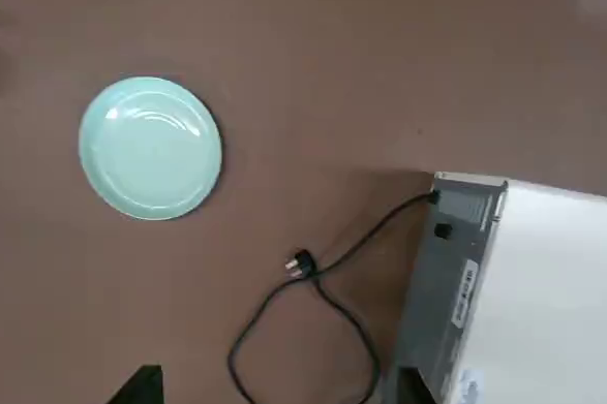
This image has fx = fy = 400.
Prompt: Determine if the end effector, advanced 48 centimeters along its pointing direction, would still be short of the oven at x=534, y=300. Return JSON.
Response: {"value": false}

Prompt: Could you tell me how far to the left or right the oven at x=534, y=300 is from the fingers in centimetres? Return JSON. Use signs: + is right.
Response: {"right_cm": 22.9}

